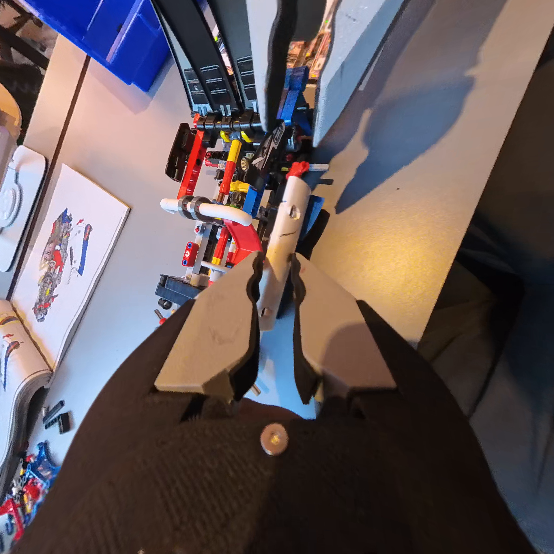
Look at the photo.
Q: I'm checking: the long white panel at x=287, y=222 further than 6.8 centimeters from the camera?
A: yep
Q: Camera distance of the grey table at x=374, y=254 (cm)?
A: 16.3
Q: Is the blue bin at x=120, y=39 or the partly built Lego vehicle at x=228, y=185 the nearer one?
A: partly built Lego vehicle
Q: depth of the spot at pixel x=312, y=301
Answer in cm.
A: 9.3
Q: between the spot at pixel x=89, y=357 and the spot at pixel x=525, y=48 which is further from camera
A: spot at pixel x=89, y=357
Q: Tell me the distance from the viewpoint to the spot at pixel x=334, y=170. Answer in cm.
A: 18.3
